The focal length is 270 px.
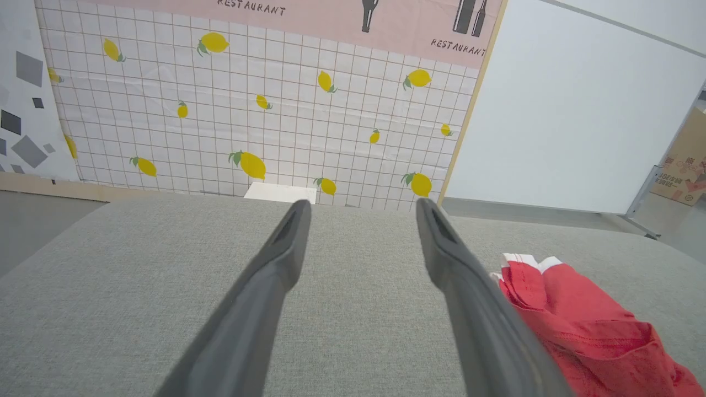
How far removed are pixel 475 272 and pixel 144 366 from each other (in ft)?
0.810

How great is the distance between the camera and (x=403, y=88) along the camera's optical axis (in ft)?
2.782

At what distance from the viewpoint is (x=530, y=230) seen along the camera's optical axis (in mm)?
481

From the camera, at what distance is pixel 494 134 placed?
3.664 feet

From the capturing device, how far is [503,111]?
1074 millimetres

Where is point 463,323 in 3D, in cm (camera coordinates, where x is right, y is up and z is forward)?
(3.4, -4.2, 8.2)

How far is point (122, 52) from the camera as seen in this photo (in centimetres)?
73.5

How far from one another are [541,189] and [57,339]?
5.096 feet

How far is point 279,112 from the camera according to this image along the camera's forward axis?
2.790 feet

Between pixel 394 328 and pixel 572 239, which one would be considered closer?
pixel 394 328

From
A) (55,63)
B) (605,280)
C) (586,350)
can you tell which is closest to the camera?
(586,350)

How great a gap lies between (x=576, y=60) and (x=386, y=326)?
127.9 cm

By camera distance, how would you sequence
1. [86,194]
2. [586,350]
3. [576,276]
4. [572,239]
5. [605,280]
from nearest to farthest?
[586,350] → [576,276] → [605,280] → [572,239] → [86,194]

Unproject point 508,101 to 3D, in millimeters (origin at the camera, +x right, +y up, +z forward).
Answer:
(619, 343, 1056)

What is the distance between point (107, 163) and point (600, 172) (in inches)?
79.67

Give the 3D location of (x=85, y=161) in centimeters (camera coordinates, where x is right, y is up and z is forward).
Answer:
(-89.2, 8.8, 87.5)

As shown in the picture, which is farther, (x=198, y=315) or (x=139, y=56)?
(x=139, y=56)

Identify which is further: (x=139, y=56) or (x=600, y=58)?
(x=600, y=58)

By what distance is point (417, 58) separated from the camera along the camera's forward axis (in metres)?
0.813

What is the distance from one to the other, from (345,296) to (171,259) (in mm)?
195

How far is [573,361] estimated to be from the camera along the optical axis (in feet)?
0.689

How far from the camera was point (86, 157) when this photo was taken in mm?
868

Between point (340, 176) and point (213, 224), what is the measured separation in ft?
2.056
